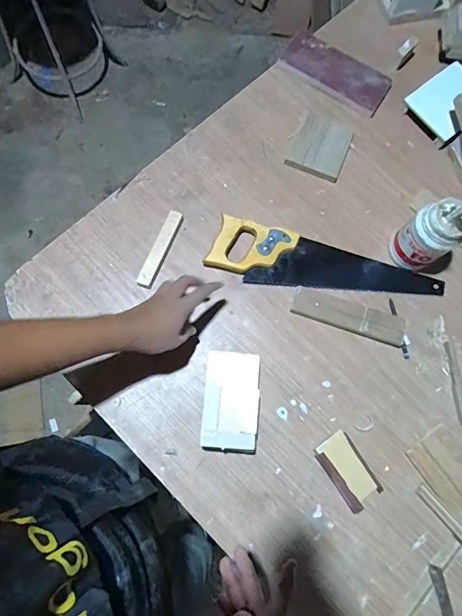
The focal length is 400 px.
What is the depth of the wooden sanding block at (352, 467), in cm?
61.8
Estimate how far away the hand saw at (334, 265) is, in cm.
68.5
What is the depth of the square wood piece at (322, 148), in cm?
75.1
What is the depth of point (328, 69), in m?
0.789
